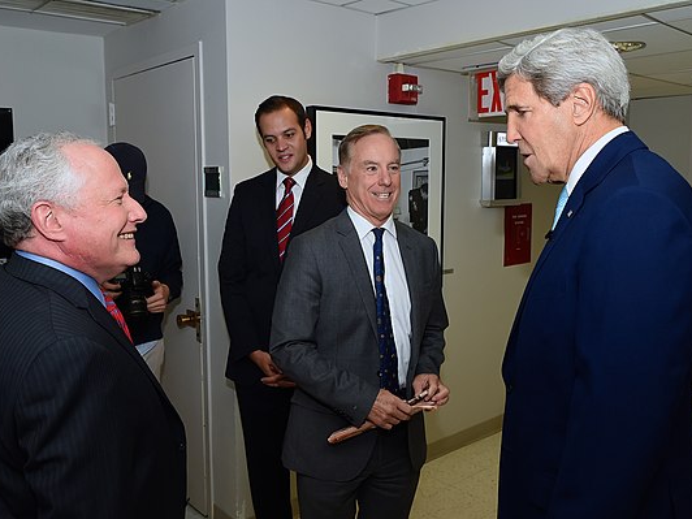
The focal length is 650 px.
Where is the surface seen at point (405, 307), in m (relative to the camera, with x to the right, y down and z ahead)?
(0.18, 0.15, 1.99)

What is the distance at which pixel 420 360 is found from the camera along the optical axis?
2.08 metres

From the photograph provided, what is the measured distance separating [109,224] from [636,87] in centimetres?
388

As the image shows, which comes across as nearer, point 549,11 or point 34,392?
point 34,392

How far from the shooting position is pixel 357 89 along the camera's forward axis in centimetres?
307

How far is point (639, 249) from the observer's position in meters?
1.07

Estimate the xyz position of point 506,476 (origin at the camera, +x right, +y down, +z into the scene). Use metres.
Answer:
(0.35, 0.47, 1.41)

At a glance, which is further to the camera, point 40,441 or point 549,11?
point 549,11

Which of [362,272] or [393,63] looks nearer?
[362,272]

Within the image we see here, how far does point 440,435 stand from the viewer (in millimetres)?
3709

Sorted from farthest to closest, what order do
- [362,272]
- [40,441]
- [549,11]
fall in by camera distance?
[549,11]
[362,272]
[40,441]

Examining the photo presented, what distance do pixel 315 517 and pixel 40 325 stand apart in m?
1.17

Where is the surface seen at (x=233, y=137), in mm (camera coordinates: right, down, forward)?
(-461, -500, 2642)

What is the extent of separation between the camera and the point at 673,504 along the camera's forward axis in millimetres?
1247

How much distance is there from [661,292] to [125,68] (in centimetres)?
294

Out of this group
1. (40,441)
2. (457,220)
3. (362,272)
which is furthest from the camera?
(457,220)

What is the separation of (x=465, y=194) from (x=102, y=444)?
9.42 feet

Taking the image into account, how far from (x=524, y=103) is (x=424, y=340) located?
1.05m

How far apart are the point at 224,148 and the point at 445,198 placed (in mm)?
1367

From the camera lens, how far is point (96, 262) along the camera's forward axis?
125 cm

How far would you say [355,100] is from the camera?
3.06 metres

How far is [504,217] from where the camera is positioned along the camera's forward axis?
12.7ft

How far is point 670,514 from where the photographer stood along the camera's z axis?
1.24m
